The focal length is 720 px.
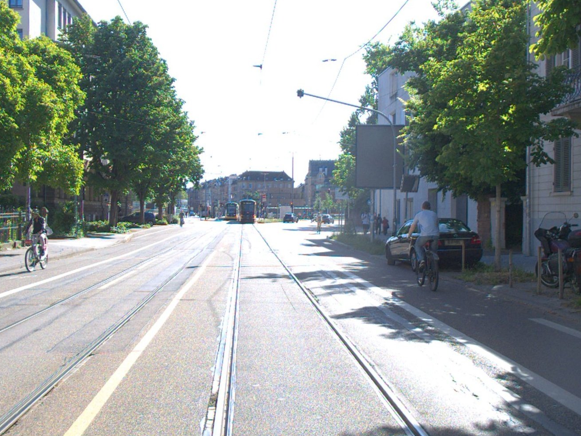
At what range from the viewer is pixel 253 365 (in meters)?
7.32

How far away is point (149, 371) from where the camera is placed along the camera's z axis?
6882 mm

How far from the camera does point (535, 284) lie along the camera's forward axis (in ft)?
50.4

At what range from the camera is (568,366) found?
7402 mm

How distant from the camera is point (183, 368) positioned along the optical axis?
7050mm

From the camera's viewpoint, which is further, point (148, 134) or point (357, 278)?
point (148, 134)

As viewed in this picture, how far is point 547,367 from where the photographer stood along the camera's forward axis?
23.9 feet

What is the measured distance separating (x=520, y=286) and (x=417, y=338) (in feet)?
23.9

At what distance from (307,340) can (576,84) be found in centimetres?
1718

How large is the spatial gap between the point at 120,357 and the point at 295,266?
1312cm

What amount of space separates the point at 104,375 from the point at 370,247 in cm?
2546

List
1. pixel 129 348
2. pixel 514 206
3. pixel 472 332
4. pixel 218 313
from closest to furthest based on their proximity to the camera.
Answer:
pixel 129 348, pixel 472 332, pixel 218 313, pixel 514 206

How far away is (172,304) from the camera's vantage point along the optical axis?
467 inches

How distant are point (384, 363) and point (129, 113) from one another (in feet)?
155

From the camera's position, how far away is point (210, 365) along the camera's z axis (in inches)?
284

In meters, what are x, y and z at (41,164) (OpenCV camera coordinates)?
(-10.03, -2.05, 28.52)

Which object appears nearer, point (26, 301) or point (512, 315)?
point (512, 315)

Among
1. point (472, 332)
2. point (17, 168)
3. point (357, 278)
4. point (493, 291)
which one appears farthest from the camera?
point (17, 168)

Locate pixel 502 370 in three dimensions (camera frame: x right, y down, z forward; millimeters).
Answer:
(2065, 1415, 7028)

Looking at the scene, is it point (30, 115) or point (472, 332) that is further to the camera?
point (30, 115)

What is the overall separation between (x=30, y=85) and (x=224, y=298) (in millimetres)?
16305

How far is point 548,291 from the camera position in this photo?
1349 cm

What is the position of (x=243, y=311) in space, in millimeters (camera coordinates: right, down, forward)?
(-736, 1395, 11173)
